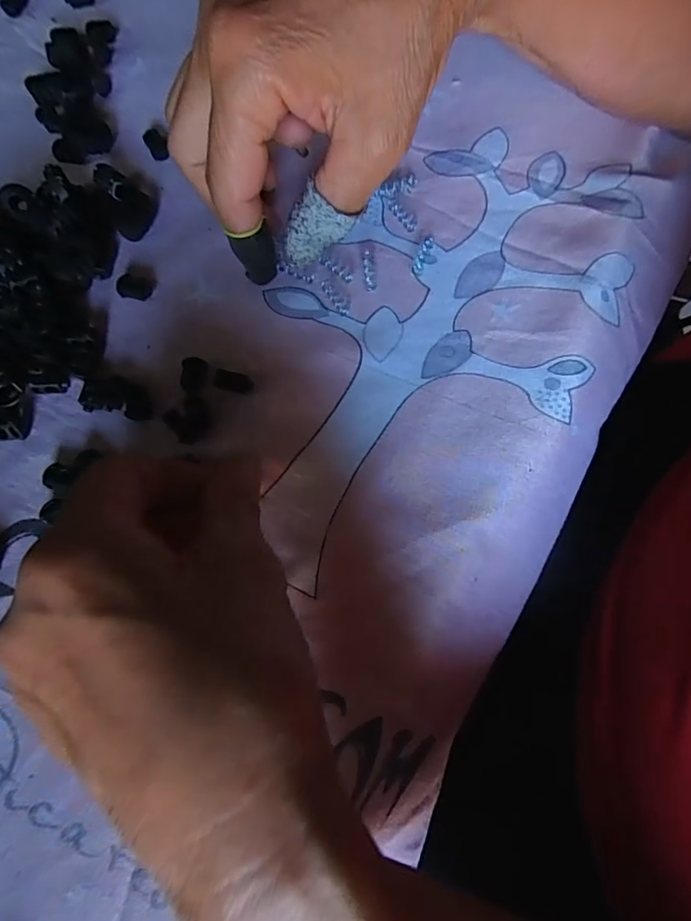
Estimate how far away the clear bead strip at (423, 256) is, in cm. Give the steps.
Edge pixels: (432, 238), (417, 276)
True size ≈ 2.0 cm
Size in pixels = √((432 − 417)² + (276 − 238)²) = 41 px
Focal length ≈ 490 px
Distance from the camera = focal length × true size / size in pixels = 490 × 2.0 / 41 = 23.9 cm
